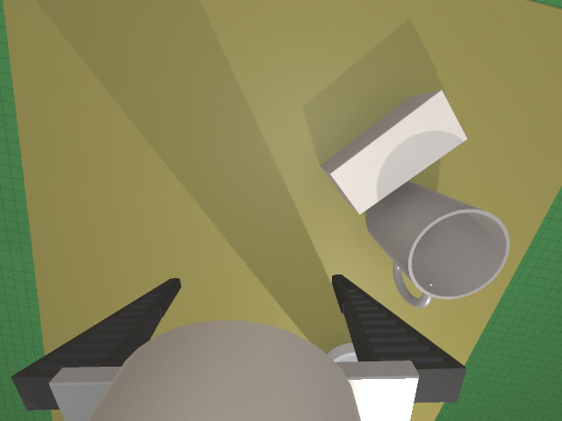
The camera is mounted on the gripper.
1. What's the offset between my fingertips and the block, per axis of my own frame?
About 4.8 in right, 2.4 in up and 4.7 in forward.
2. How far away along the pointing direction is the point at x=324, y=72 from the gripper fingertips?
About 7.0 in.
3. Give the distance from the end effector fingertips to the mug.
The gap is 9.6 in.
4. Which way to the point at x=324, y=72 from the tool tip, left or right?
The point at x=324, y=72? right.
5. Where does the point at x=77, y=87 sit laterally compared with the fingertips?
Roughly 7.8 in left for the point at x=77, y=87.
6. The point at x=536, y=188: still ahead of the fingertips after they advance 3 in in the direction they face? (Y/N)
Y
7. In gripper-forward terms, how far away is the point at x=77, y=87 from the tips?
6.7 in in the pointing direction.
